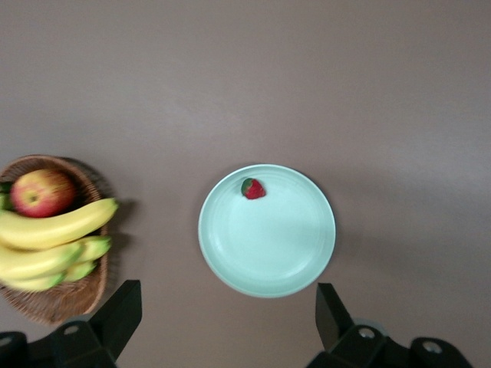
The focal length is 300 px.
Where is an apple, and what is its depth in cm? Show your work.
Pixel: (40, 192)
Edge pixels: (38, 170), (47, 216)
Span in pixels = √((47 − 38)² + (216 − 170)²) = 47 px
Actual span ≈ 6.7 cm
Depth = focal length × actual span ÷ span in pixels = 300 × 6.7 ÷ 47 = 42.8 cm
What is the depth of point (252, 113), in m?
0.435
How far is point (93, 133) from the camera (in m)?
0.469
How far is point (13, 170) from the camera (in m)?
0.458
